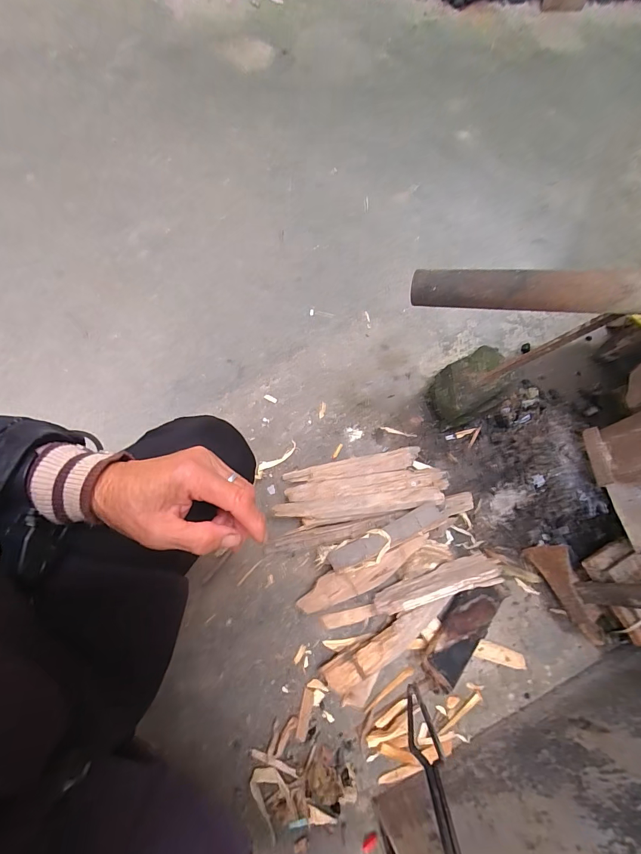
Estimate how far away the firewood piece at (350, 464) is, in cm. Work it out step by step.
Endpoints: (284, 480), (418, 455)
Actual span ≈ 24.8 cm
Apparent span = √((418 − 284)² + (480 − 455)²) = 136 px
Focal length ≈ 370 px
Depth = focal length × actual span ÷ apparent span = 370 × 24.8 ÷ 136 = 67.5 cm
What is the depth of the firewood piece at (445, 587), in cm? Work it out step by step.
Endpoints: (373, 604), (500, 565)
Actual span ≈ 20.5 cm
Apparent span = √((500 − 373)² + (604 − 565)²) = 133 px
Depth = focal length × actual span ÷ apparent span = 370 × 20.5 ÷ 133 = 57.0 cm
